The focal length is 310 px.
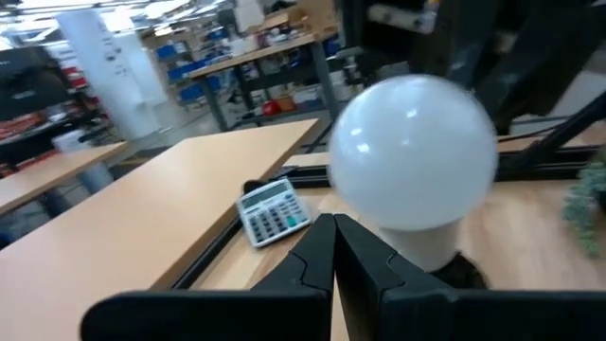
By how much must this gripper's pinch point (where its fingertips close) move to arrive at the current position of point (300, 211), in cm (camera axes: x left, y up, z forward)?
(2.0, -5.7, 49.1)

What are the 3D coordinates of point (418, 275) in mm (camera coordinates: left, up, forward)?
(-23, -21, 63)

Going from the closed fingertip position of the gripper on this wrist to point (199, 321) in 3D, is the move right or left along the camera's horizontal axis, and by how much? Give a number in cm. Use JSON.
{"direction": "left", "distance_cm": 2.2}

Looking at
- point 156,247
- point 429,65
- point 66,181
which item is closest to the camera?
point 429,65

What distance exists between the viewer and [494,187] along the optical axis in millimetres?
522

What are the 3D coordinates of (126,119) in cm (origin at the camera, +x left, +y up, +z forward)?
(300.7, 88.9, 510.3)

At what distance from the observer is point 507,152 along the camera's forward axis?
57.0 centimetres

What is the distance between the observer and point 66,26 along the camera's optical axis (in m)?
4.437

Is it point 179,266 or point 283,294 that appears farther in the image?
point 179,266

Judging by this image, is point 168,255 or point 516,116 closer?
point 516,116

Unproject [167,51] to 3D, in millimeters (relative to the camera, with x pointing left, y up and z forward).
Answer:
(2452, 2143, 5385)

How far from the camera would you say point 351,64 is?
93.3 cm

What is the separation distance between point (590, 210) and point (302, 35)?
249.1cm

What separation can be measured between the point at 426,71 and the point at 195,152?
121.2 centimetres

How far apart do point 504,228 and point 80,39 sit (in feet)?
19.398

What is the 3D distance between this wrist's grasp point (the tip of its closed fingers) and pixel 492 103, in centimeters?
9.6

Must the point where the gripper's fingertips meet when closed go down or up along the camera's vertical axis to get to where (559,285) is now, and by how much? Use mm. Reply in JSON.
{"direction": "down", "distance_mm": 107}

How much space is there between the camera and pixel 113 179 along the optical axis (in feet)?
7.250

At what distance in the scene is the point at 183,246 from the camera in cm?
63.6

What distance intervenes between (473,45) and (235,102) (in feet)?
11.822

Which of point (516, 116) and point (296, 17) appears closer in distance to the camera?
point (516, 116)

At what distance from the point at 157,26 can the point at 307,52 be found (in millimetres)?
3827

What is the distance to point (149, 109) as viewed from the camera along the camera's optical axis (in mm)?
5313

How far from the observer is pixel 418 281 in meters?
0.060

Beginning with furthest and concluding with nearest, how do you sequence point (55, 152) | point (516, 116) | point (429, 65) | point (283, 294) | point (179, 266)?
point (55, 152) > point (179, 266) > point (429, 65) > point (516, 116) > point (283, 294)

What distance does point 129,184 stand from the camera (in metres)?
1.155

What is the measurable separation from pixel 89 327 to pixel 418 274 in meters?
0.056
